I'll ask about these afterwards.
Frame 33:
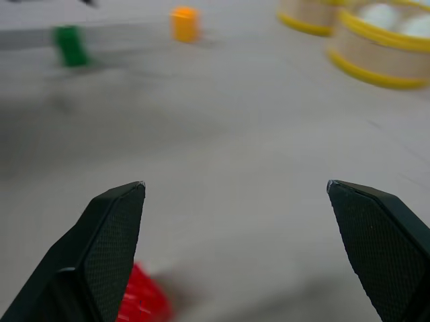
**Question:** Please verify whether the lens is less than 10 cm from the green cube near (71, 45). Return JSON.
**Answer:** {"result": false}

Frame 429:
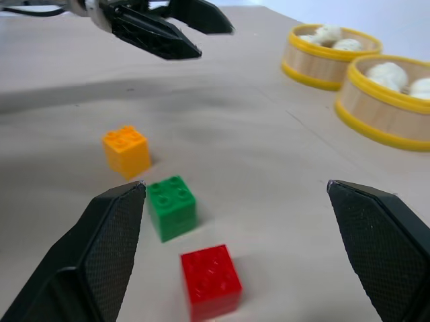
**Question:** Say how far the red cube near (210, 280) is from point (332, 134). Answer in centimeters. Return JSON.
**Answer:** {"result_cm": 25.9}

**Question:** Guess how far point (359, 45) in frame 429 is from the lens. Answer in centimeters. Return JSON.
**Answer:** {"result_cm": 47.8}

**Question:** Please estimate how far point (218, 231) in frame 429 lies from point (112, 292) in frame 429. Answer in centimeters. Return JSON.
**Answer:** {"result_cm": 15.1}

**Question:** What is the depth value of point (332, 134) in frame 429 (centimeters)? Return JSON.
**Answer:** {"result_cm": 33.4}

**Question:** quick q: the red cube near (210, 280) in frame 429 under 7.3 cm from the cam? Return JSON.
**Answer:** {"result": false}

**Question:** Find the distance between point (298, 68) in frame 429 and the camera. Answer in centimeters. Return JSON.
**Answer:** {"result_cm": 45.9}

